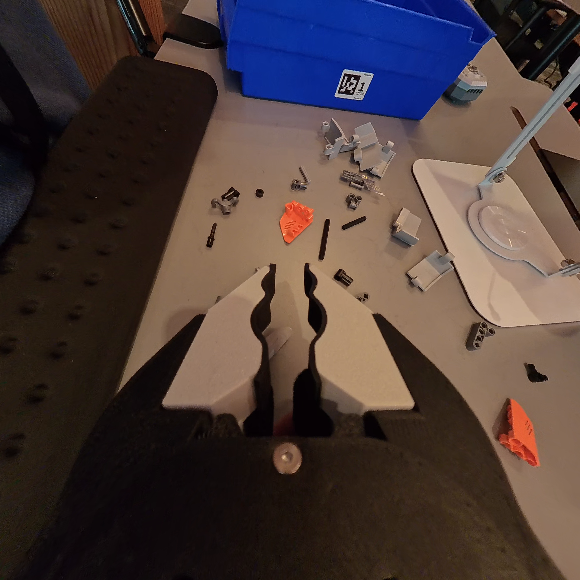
Prompt: How much farther away does pixel 424,135 sit than pixel 495,541 (meters)?
Response: 0.312

Prompt: What's the camera's distance to pixel 577,174 (meters)?
Response: 0.404

Prompt: Estimate the distance between the camera and pixel 87,270. Use meters.
Response: 0.152

